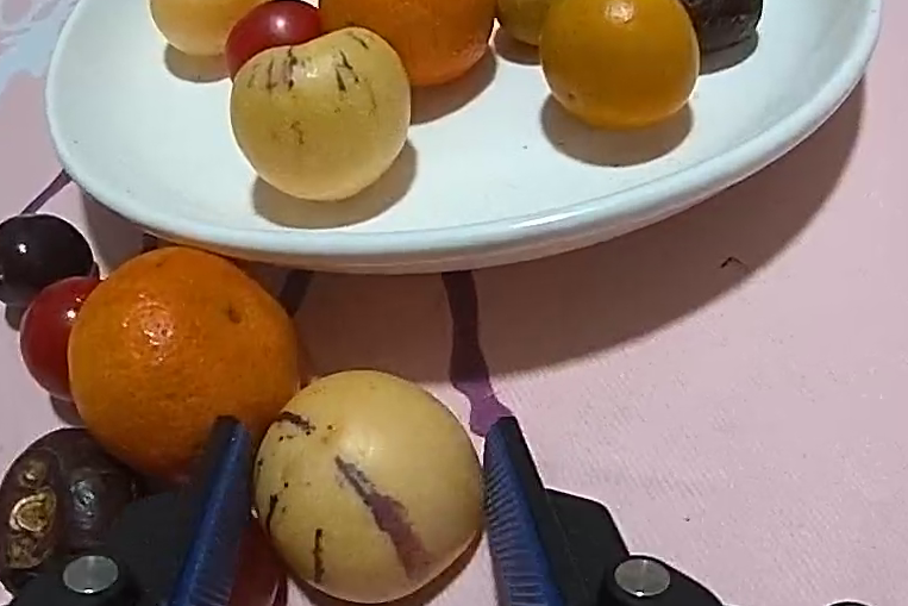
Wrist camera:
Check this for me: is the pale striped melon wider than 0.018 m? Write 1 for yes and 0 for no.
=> 1
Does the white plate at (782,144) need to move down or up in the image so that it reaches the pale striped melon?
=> Down.
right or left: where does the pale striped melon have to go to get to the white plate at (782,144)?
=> Right.
